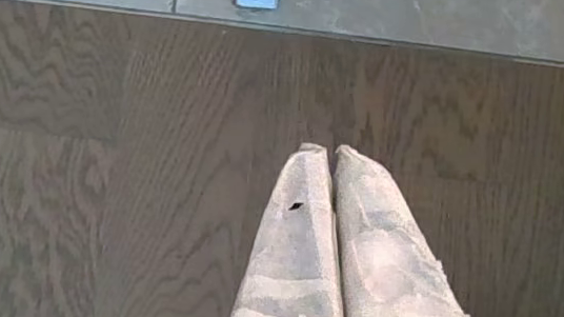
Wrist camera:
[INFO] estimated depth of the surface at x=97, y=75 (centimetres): 68
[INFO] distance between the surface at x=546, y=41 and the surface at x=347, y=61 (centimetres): 21
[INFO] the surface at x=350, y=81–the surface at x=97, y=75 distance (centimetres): 25
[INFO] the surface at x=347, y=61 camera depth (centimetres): 70
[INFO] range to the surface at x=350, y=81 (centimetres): 70
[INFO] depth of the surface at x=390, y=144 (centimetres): 69
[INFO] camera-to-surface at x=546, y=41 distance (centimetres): 72
